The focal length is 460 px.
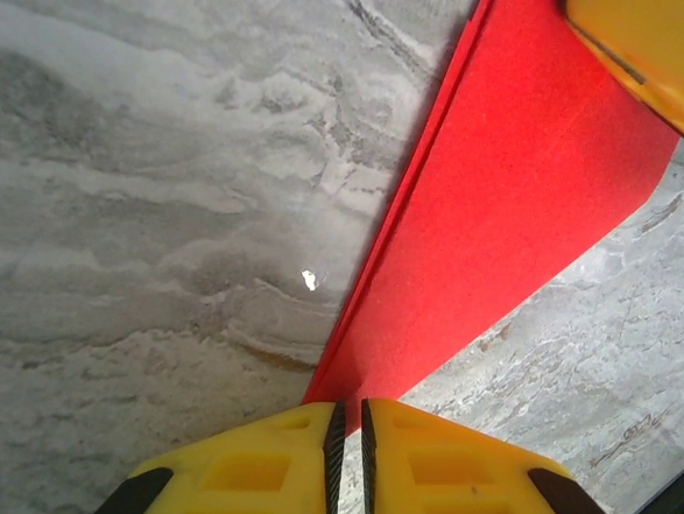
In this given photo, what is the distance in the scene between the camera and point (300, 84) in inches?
2.53

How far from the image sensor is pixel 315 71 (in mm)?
65

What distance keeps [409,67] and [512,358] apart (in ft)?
0.283

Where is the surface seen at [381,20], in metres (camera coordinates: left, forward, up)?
(-0.006, 0.068, 0.035)

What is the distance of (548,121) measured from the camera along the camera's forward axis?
0.097 m

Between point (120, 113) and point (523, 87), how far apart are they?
7.3cm

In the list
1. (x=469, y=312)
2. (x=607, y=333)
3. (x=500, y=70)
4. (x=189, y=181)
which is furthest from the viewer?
(x=607, y=333)

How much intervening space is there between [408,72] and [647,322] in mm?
158

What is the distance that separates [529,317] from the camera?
12.3cm

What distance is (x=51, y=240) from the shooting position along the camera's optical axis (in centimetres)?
5.4

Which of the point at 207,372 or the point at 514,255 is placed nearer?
the point at 207,372

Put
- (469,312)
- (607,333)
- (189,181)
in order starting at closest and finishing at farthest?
(189,181)
(469,312)
(607,333)

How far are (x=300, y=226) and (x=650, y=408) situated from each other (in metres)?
0.227

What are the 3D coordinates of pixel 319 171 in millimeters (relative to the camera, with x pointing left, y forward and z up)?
(3, 71, 13)

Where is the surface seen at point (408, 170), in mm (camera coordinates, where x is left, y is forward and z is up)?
(-12, 81, 15)

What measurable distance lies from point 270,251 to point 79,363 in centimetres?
3.0

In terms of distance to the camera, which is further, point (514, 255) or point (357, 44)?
point (514, 255)

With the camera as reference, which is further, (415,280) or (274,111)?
(415,280)

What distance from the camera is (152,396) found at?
0.069m

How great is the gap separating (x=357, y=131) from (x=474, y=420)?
3.59 inches

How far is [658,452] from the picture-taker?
259 mm

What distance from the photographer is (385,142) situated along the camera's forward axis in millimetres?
76

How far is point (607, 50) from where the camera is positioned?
0.081 meters
